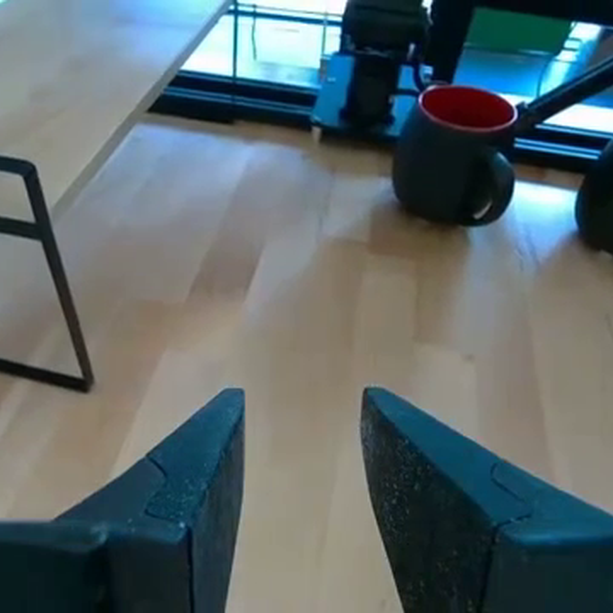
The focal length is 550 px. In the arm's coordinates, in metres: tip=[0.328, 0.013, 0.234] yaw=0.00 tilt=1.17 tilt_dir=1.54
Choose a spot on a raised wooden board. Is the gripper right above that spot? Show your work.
Raised wooden board: pixel (24, 103)
Spot straight below the gripper: below the picture
Error right in the picture: about -0.162 m
Error up in the picture: about 0.310 m
Picture right, in the arm's axes = (cos(yaw), sin(yaw)) = (cos(0.00), sin(0.00)) = (1.000, 0.000)
Picture up, in the arm's axes = (-sin(yaw), cos(yaw)) = (0.000, 1.000)
Move = error right * picture right + error up * picture up = -0.162 * (1.000, 0.000) + 0.310 * (0.000, 1.000) = (-0.162, 0.310) m
New position = tip + move = (0.328, 0.013) + (-0.162, 0.310) = (0.166, 0.323) m
Distance to move = sqrt((-0.162)^2 + 0.310^2) = 0.350 m
Lined up (within 0.02 m)? 0.350 >= 0.02, so no
